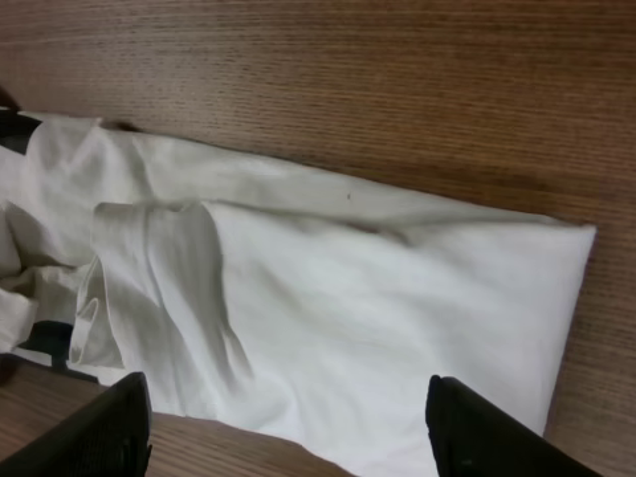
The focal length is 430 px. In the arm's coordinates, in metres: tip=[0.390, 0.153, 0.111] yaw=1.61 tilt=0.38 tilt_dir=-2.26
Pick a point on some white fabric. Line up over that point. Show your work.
White fabric: pixel (256, 277)
Spot straight below the gripper: (358, 290)
Error right in the picture ≈ -0.047 m
Error up in the picture ≈ 0.000 m
Picture right, in the arm's axes = (cos(yaw), sin(yaw)) = (cos(1.61), sin(1.61)) = (-0.039, 0.999)
Picture up, in the arm's axes = (-sin(yaw), cos(yaw)) = (-0.999, -0.039)
Move = error right * picture right + error up * picture up = -0.047 * (-0.039, 0.999) + 0.000 * (-0.999, -0.039) = (0.002, -0.047) m
Target = tip + move = (0.390, 0.153) + (0.002, -0.047) = (0.392, 0.106) m
Distance to move = sqrt(0.002^2 + (-0.047)^2) = 0.047 m
Lined up before moving (within 0.02 m)? 0.047 >= 0.02, so no
